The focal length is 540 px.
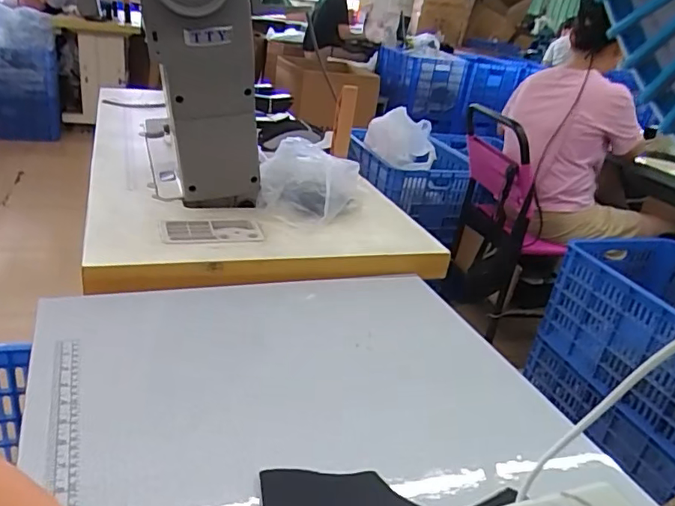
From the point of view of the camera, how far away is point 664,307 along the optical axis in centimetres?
136.1

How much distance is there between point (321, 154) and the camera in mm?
951

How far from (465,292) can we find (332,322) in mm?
1271

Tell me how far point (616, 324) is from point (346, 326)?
1068 mm

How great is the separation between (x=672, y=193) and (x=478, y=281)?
3.310 ft

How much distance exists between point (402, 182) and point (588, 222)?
0.671m

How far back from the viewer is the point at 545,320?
1684mm

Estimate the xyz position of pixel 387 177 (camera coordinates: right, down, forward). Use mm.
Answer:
(197, -302, 2147)

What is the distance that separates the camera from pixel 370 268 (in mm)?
845

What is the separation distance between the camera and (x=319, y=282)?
79.0cm

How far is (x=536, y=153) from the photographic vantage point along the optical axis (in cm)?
192.7

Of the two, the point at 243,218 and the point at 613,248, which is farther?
the point at 613,248

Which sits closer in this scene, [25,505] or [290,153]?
[25,505]

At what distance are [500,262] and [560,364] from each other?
1.243 ft

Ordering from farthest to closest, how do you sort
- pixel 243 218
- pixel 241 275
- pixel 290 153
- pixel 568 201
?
pixel 568 201 > pixel 290 153 > pixel 243 218 > pixel 241 275

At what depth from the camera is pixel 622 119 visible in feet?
6.405

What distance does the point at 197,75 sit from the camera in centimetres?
79.4

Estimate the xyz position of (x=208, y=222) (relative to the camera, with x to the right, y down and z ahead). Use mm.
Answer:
(-206, -48, 843)

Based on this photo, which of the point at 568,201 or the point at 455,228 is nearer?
the point at 568,201

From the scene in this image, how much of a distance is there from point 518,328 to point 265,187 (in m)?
1.293

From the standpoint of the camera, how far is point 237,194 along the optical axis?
0.928m

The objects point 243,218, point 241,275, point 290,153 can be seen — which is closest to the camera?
point 241,275

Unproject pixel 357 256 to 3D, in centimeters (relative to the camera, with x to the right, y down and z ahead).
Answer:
(3.1, 0.5, 83.7)
